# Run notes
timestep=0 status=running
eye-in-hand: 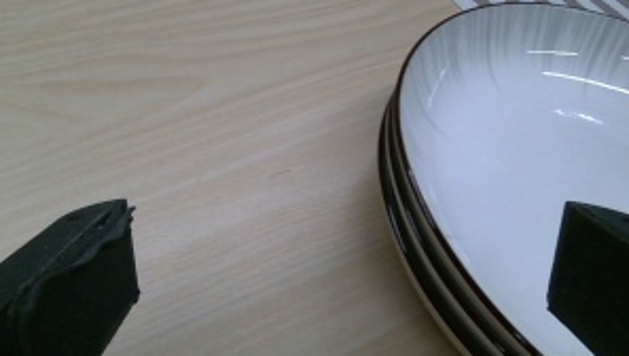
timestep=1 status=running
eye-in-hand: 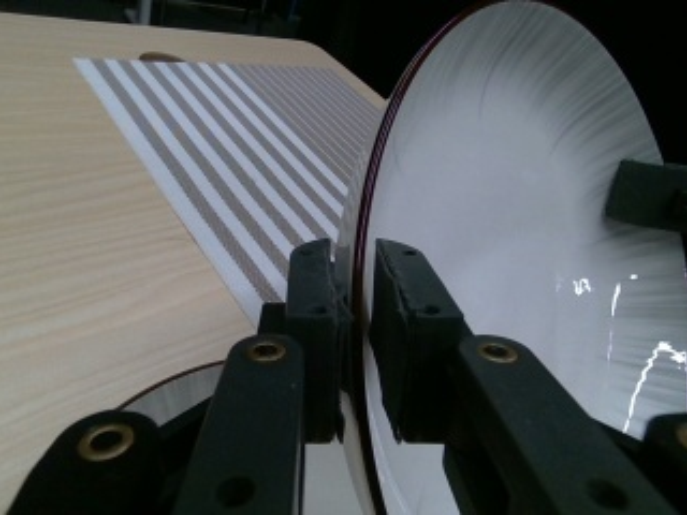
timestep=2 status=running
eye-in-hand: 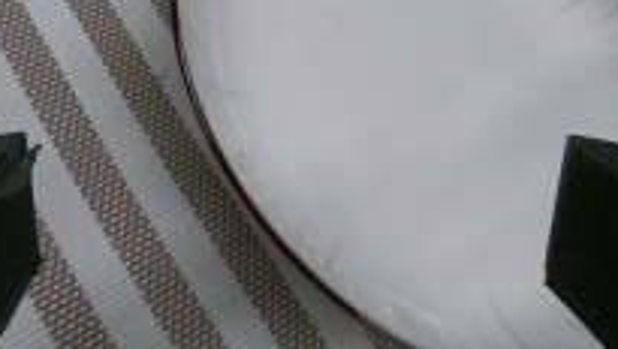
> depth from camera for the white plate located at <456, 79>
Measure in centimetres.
22.0 cm
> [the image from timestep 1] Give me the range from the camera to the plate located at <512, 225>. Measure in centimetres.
18.1 cm
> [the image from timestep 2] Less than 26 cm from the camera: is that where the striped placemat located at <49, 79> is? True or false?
true
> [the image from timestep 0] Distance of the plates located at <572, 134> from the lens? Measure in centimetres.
20.9 cm
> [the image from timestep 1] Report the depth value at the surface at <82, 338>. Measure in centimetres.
20.7 cm
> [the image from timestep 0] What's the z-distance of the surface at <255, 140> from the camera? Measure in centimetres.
19.3 cm
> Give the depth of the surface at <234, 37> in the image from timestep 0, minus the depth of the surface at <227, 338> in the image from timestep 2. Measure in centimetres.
6.8 cm
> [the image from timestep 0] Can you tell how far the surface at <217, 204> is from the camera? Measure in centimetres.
17.1 cm
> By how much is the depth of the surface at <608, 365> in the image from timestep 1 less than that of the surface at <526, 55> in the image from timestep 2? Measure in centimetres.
4.1 cm
